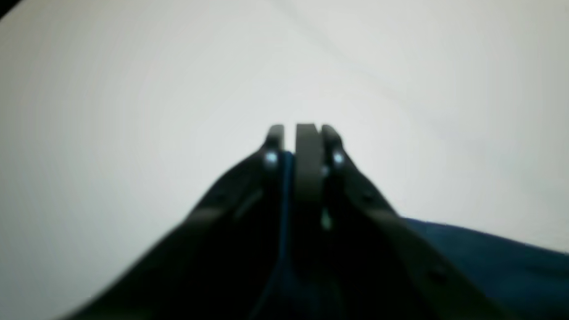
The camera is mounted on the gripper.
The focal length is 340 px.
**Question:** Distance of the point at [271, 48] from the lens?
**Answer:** 26.8 centimeters

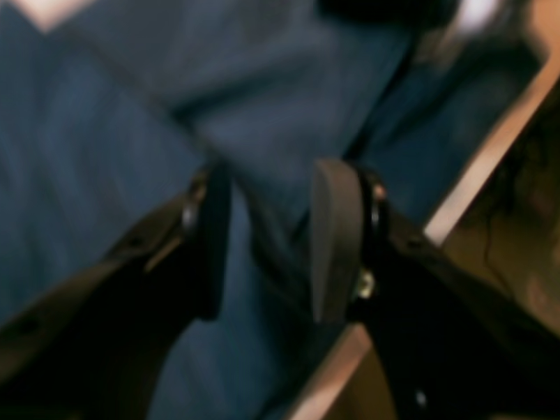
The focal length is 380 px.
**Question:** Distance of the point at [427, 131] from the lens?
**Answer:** 23.5 centimeters

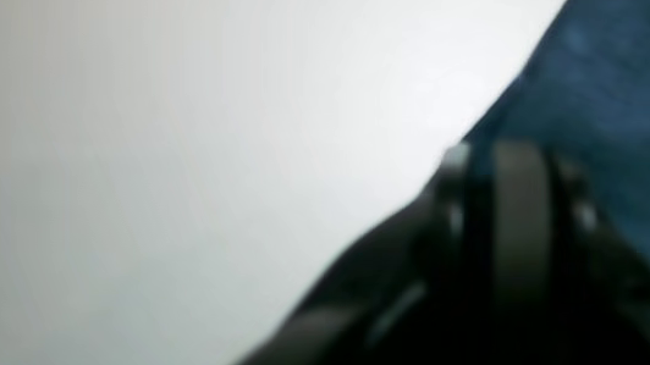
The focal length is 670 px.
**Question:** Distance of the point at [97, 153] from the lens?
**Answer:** 13.9 centimeters

